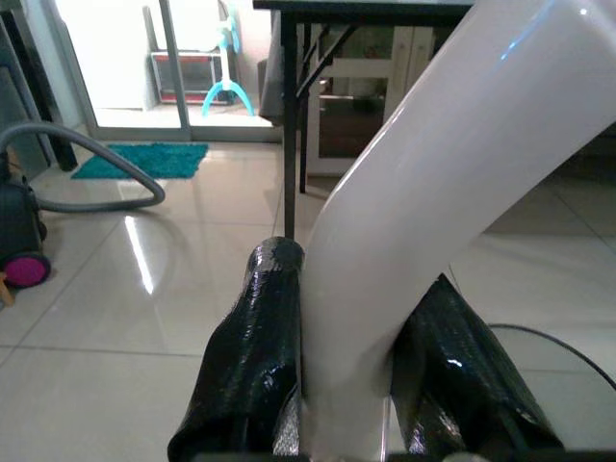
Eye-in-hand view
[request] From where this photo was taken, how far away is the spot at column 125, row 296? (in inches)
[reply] 37 inches
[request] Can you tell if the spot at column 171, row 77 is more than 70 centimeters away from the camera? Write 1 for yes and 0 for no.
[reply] 1
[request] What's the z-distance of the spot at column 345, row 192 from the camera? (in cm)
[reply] 6 centimeters
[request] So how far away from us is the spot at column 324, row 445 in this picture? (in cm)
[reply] 8 centimeters
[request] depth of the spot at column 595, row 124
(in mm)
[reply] 59 millimeters
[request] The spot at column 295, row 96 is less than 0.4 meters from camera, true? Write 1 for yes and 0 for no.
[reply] 0
